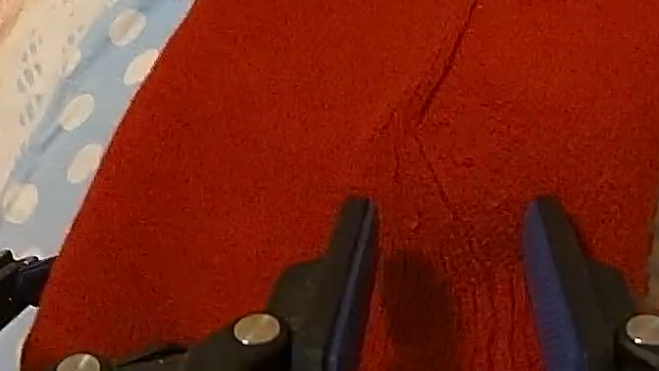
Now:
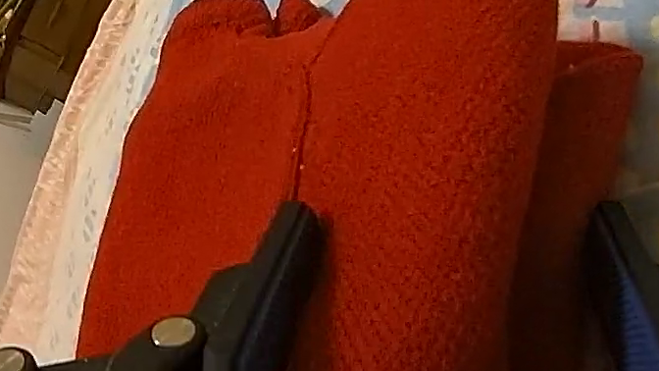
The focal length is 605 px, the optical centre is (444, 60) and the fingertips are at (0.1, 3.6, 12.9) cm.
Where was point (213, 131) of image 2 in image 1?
out of view
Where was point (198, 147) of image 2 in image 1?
[309, 5]
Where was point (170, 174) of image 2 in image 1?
[270, 19]
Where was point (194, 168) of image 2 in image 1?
[303, 20]
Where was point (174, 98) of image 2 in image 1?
out of view
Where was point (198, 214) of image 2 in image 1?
[306, 56]
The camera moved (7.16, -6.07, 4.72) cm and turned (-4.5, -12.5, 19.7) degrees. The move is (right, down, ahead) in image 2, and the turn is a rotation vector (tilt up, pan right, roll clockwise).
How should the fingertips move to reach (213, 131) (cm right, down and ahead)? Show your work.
Match in image 1: out of view, so can't triangulate
Depth ≈ 17.7 cm
Right of the camera ≈ -7.2 cm
Down from the camera ≈ 2.2 cm
From the fingertips = (right, down, depth) - fingertips = (-7.2, 2.2, 17.7) - (0.1, 3.6, 12.9) = (-7.3, -1.4, 4.8) cm
Between the fingers? no
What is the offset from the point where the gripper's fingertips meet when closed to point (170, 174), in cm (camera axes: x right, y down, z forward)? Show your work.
Match in image 1: (270, 19)
Lens distortion: too large to triangulate
Depth ≈ 18.2 cm
Right of the camera ≈ -9.0 cm
Down from the camera ≈ 3.7 cm
From the fingertips = (right, down, depth) - fingertips = (-9.0, 3.7, 18.2) - (0.1, 3.6, 12.9) = (-9.1, 0.1, 5.3) cm
Between the fingers? no
